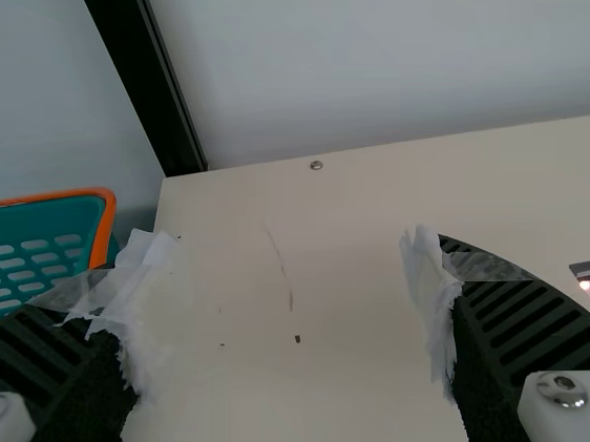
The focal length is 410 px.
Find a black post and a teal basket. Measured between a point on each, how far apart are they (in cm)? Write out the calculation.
Black post: pixel (153, 90), depth ≈ 37.2 cm
Teal basket: pixel (43, 252), depth ≈ 39.1 cm
Difference across the image ≈ 18.8 cm
Depth difference = 39.1 - 37.2 = 1.9 cm
Distance = sqrt(difference across the image^2 + depth difference^2) = sqrt(18.8^2 + 1.9^2) = 18.9 cm
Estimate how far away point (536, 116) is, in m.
0.51
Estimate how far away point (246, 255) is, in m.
0.37
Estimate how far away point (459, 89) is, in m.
0.47
